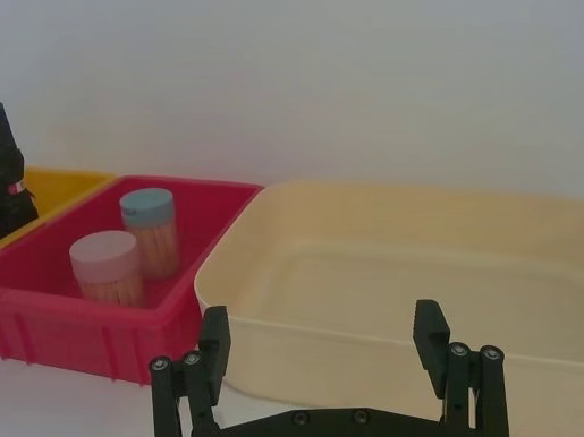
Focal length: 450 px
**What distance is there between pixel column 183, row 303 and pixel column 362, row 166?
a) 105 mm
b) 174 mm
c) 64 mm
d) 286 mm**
d

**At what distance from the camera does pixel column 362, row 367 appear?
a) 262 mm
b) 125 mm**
a

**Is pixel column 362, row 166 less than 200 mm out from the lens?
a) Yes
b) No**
b

